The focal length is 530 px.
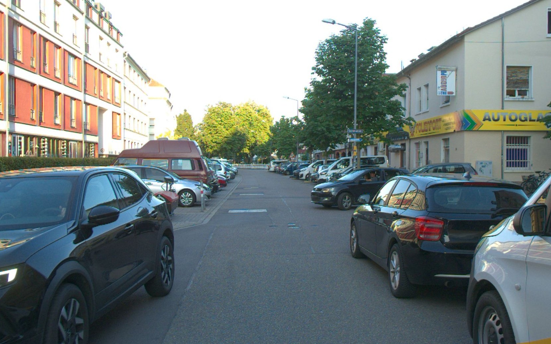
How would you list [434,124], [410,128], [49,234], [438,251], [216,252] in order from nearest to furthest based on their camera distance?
1. [49,234]
2. [438,251]
3. [216,252]
4. [434,124]
5. [410,128]

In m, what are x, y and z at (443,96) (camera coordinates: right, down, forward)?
(9.91, -4.25, 31.28)

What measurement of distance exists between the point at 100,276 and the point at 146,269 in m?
1.04

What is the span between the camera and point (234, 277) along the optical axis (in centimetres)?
744

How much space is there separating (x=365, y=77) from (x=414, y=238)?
24682 mm

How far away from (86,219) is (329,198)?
46.2ft

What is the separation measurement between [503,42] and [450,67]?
2.88m

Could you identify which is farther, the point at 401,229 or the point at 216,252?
the point at 216,252

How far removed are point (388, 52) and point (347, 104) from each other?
165 inches

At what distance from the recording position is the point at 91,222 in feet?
15.1

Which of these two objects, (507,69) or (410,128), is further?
(410,128)

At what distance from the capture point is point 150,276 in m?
5.87

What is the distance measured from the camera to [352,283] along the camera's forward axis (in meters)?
7.02

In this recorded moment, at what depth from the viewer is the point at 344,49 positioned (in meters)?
30.5

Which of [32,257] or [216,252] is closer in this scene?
[32,257]

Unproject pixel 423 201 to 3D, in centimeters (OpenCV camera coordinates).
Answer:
(165, 32, 593)

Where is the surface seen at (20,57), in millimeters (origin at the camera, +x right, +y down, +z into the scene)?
(-16937, -7287, 35749)

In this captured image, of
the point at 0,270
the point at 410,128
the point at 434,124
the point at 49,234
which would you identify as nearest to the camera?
the point at 0,270

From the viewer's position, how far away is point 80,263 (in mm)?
4047

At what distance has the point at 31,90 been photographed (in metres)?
37.4

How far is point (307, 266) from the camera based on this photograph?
27.0ft

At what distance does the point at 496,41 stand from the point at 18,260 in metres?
28.3

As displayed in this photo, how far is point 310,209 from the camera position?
1816 cm
